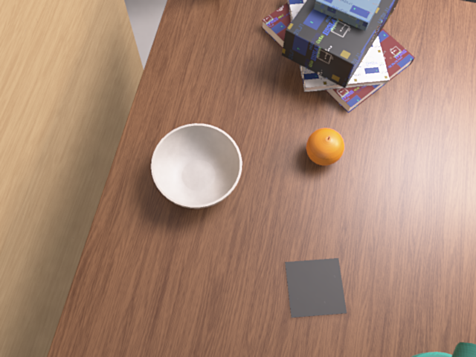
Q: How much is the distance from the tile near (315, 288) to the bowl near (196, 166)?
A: From the tile near (315, 288) to the bowl near (196, 166) it is 26.8 cm.
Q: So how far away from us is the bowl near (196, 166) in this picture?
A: Measured from the camera, the bowl near (196, 166) is 82.5 cm away.
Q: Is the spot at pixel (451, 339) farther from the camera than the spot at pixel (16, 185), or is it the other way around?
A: When the spot at pixel (451, 339) and the spot at pixel (16, 185) are compared by camera distance, the farther is the spot at pixel (16, 185).
